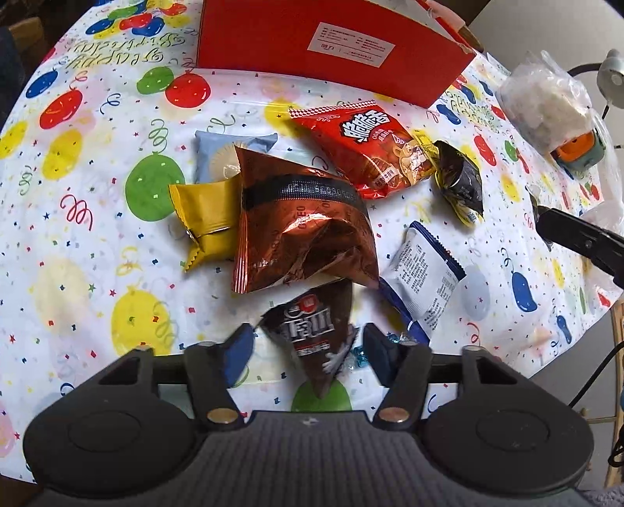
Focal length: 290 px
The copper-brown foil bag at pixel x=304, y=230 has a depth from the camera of 5.3 in.
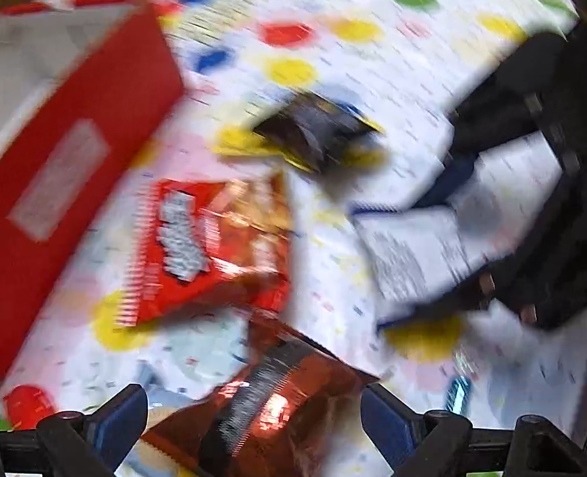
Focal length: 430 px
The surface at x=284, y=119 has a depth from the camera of 10.6 in.
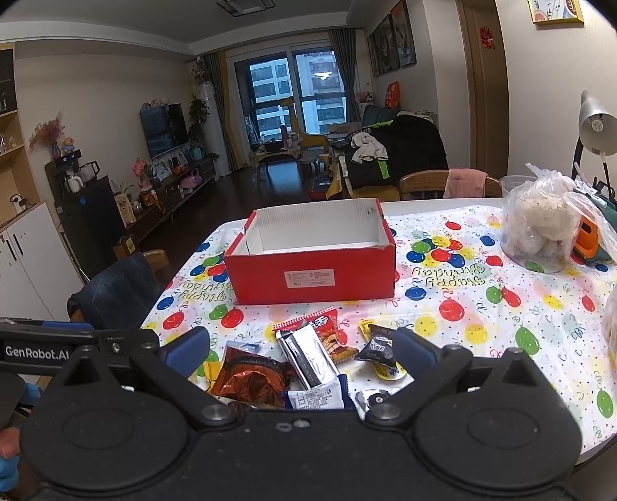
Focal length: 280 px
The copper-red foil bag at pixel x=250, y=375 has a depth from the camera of 12.7 in.
